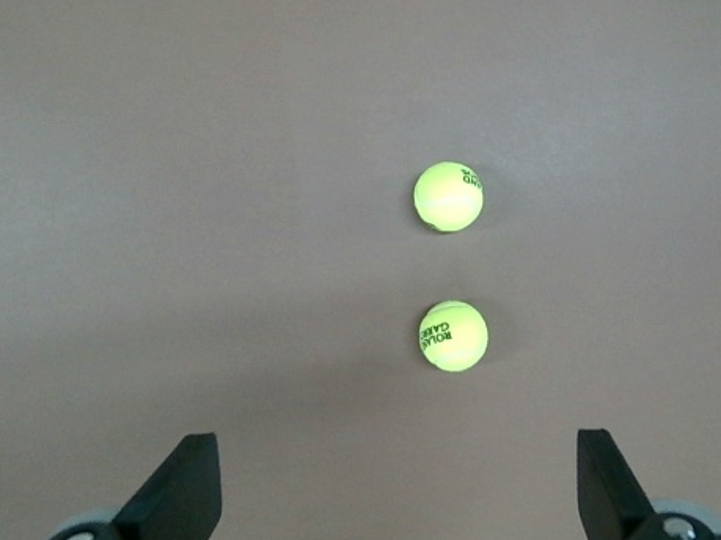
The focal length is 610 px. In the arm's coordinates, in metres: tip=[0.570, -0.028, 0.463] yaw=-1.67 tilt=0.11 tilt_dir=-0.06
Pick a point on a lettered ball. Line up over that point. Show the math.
Lettered ball: pixel (454, 333)
Spot straight below the gripper: (426, 276)
Gap right in the image ≈ 0.027 m
Gap up in the image ≈ -0.049 m
Image right, in the arm's axes = (cos(yaw), sin(yaw)) = (cos(-1.67), sin(-1.67)) = (-0.099, -0.995)
Image up, in the arm's axes = (-sin(yaw), cos(yaw)) = (0.995, -0.099)
Move = gap right × image right + gap up × image up = 0.027 × (-0.099, -0.995) + (-0.049) × (0.995, -0.099) = (-0.051, -0.022) m
Target = tip + move = (0.570, -0.028) + (-0.051, -0.022) = (0.519, -0.050) m
Length of the move = √((-0.051)² + (-0.022)²) = 0.056 m
Lined up before the move (within 0.02 m)? 0.056 ≥ 0.02, so no
